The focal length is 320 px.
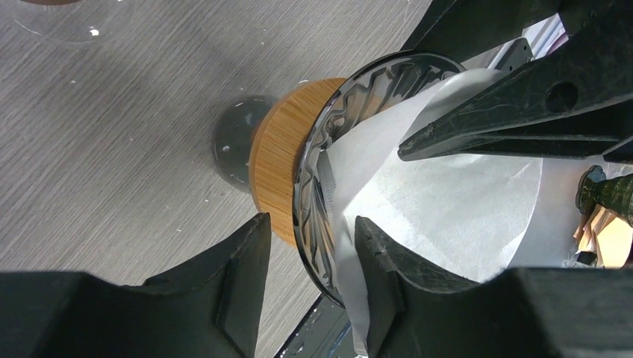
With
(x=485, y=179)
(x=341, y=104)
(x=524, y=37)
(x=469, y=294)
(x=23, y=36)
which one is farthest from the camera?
(x=524, y=37)

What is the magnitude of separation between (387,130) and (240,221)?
215 mm

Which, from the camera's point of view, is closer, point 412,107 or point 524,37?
point 412,107

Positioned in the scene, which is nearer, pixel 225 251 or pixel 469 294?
pixel 469 294

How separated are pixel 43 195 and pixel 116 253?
68 mm

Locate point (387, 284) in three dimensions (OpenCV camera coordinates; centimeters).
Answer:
(1.7, 2.5, 7.7)

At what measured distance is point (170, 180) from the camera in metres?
0.27

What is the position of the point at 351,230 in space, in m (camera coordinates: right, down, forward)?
(0.014, 0.019, 0.129)

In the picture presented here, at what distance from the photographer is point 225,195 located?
0.30 meters

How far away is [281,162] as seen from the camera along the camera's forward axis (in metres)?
0.16

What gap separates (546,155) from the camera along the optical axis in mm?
129

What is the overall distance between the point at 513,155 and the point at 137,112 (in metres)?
0.26

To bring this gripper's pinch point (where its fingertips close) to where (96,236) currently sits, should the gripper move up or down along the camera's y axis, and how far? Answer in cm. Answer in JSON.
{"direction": "down", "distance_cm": 2.6}

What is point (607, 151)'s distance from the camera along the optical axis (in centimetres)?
12.0

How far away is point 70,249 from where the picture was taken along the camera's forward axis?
9.72 inches

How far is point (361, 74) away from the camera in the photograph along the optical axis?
0.11 meters

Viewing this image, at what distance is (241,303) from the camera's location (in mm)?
89

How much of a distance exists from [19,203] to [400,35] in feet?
1.23

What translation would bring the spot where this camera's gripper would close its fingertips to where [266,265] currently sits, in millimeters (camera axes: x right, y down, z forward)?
(-18, 17, -16)

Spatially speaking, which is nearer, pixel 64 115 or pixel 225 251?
pixel 225 251

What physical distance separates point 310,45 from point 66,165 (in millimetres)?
227

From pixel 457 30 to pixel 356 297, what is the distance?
11.2cm

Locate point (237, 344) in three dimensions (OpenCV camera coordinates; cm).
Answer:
(-2.1, 4.3, 8.5)

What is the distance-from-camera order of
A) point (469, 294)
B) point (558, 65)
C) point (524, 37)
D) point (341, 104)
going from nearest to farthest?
point (469, 294)
point (558, 65)
point (341, 104)
point (524, 37)

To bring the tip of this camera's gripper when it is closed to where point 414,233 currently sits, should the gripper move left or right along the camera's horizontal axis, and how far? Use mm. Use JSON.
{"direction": "right", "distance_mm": 49}

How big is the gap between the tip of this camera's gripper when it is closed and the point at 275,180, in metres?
0.03

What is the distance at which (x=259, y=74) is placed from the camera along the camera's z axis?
0.953 ft
